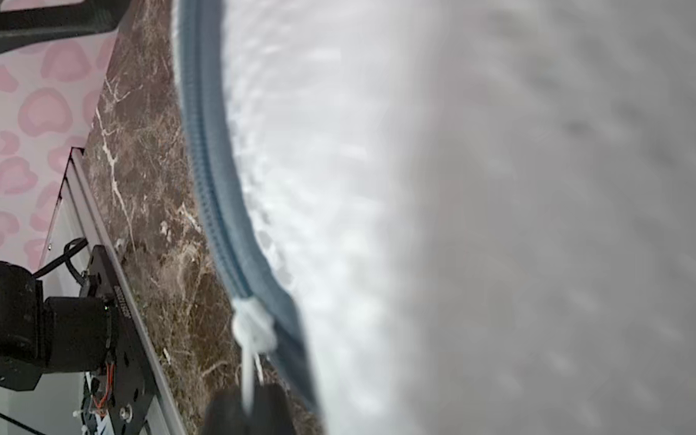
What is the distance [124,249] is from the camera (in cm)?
50.4

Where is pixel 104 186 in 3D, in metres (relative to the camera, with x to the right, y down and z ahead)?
(-0.288, -0.032, 0.571)

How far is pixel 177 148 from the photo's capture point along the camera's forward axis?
17.28 inches

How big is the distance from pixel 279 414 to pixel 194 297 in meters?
0.33

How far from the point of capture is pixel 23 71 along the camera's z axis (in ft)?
1.96

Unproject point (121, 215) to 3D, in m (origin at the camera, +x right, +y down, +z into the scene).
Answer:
(-0.241, 0.000, 0.519)

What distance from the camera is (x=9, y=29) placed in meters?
0.14

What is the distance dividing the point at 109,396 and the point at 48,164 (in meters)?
0.38

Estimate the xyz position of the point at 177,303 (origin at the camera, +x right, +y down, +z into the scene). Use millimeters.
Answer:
(-139, 64, 412)

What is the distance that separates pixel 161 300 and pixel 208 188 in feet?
1.24

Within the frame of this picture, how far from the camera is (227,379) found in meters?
0.35

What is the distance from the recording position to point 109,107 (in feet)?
1.94

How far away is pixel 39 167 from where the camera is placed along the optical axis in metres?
0.67

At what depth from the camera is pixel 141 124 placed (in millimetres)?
505

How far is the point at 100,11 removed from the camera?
14.6cm
